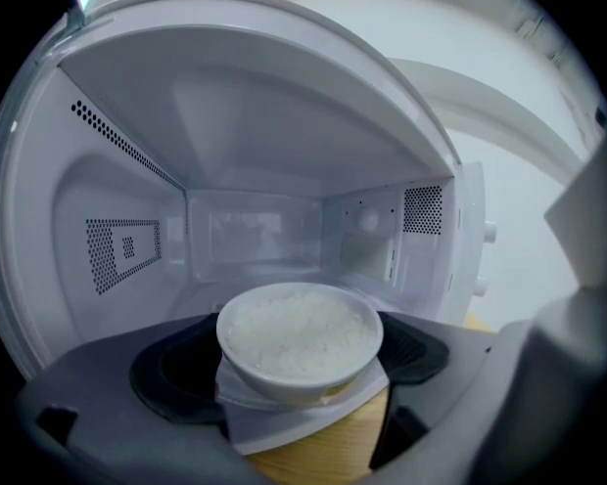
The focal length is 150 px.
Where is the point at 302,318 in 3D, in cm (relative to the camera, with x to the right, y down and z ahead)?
(-0.1, 5.6, 10.2)

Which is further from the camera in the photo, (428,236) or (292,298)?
(428,236)

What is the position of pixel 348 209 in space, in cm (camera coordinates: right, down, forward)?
(8.3, -6.2, 26.7)

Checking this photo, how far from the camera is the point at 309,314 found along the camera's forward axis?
104 mm

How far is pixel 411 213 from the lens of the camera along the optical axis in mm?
164

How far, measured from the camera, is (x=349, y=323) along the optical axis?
96 mm

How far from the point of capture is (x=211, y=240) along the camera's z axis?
0.255m

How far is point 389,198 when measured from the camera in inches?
7.46

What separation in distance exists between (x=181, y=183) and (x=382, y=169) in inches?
10.90

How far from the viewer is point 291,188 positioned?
26.0cm

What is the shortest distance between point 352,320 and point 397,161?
14.8cm

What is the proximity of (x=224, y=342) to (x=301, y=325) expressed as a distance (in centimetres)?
5.2

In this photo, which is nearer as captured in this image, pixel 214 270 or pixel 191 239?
pixel 191 239

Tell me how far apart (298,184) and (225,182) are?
0.120 metres

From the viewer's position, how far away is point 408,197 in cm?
16.3

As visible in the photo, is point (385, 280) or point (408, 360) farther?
point (385, 280)

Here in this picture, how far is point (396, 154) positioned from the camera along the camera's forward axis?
10.7 centimetres

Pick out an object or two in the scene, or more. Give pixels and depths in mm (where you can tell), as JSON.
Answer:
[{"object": "white microwave", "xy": [254, 228], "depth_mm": 291}, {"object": "wooden table", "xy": [322, 462]}]
